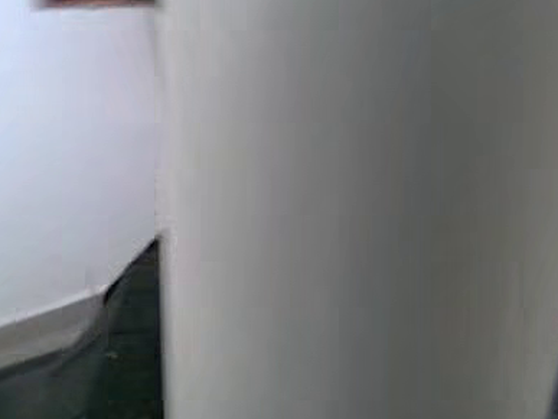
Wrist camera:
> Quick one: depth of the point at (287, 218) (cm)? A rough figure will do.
5 centimetres
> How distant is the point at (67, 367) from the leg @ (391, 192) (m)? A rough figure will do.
0.04 metres
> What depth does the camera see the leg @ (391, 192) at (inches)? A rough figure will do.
2 inches
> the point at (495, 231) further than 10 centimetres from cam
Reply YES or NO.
NO
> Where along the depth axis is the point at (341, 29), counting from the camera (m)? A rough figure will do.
0.05 metres
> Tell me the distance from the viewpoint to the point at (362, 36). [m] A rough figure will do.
0.05 metres
